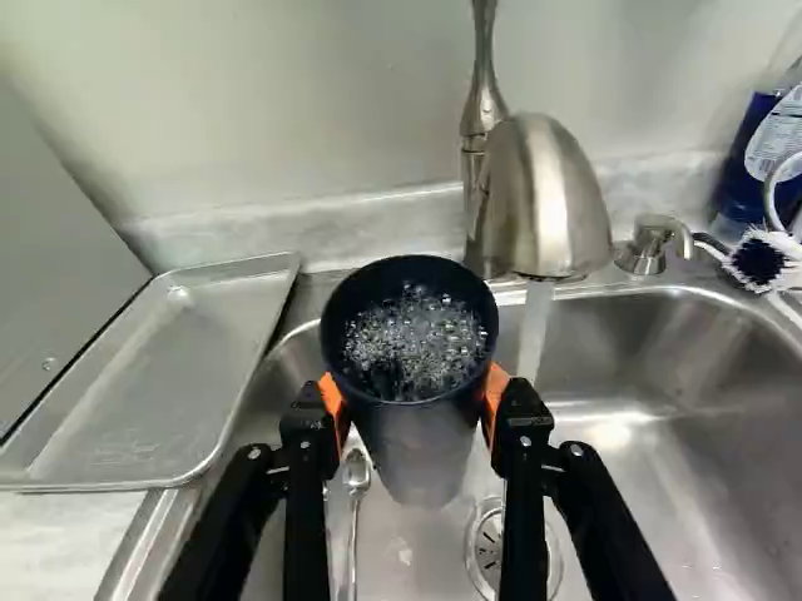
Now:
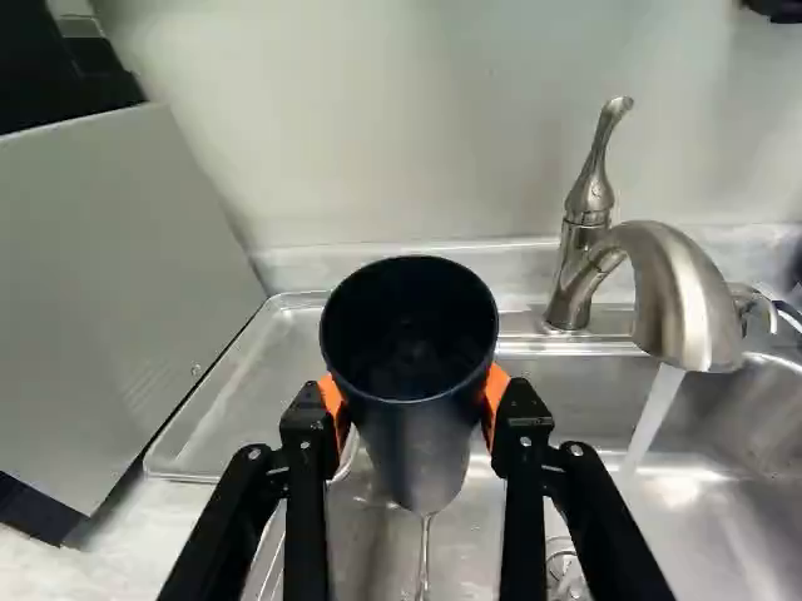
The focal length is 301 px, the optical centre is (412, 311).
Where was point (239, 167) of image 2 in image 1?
[90, 118]
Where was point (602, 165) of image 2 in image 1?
[490, 74]
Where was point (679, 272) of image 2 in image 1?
[536, 158]
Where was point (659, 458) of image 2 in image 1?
[588, 405]
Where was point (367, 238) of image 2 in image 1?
[263, 196]
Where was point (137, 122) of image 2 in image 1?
out of view
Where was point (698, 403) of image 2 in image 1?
[624, 344]
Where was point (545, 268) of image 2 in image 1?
[460, 216]
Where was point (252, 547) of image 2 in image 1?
on the gripper
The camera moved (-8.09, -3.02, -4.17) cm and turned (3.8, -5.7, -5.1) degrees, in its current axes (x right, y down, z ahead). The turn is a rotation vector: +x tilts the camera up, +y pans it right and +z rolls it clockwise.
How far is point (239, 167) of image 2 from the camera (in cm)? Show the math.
Same point in image 1: (90, 118)
Lens distortion: too large to triangulate
Estimated depth ≈ 45.7 cm
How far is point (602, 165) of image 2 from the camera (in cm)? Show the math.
Same point in image 1: (490, 74)
Lens distortion: small
Corrected for the turn = (490, 74) rotated by (-3.8, 5.7, 5.1) degrees = (538, 106)
Parallax in x = 538 - 602 = -64 px
Pixels from centre = 538 - 412 = 126 px
Depth = (focal length × move right - pixels from centre × move ahead) / parallax = (301 × (-8.09) - 126 × (-4.17)) / (-64) = (-2435.09 - (-525.42)) / (-64) = -1909.67 / (-64) = 29.8 cm
